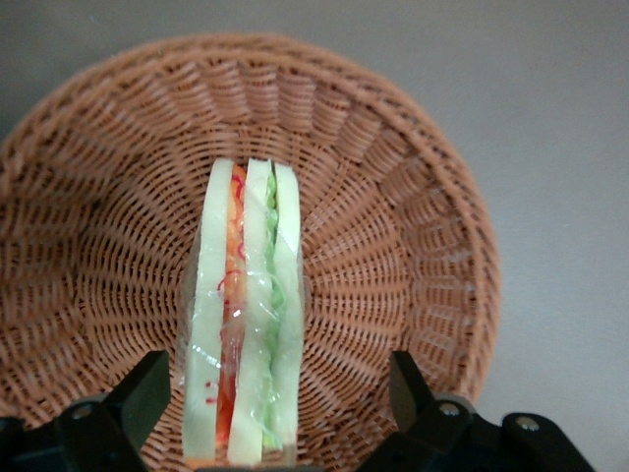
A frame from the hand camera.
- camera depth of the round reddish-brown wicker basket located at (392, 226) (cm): 24.3
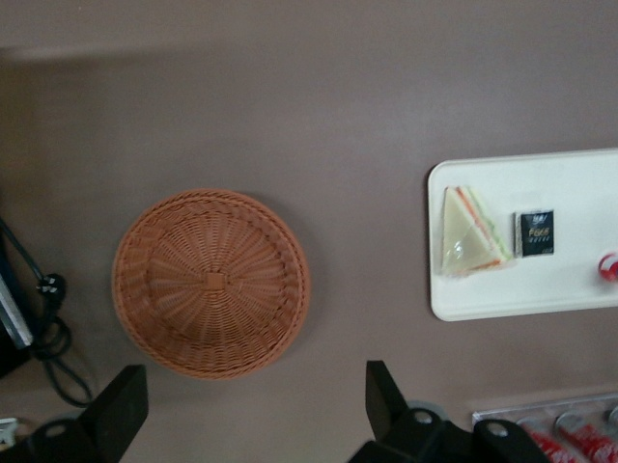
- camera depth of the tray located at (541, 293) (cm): 63.9
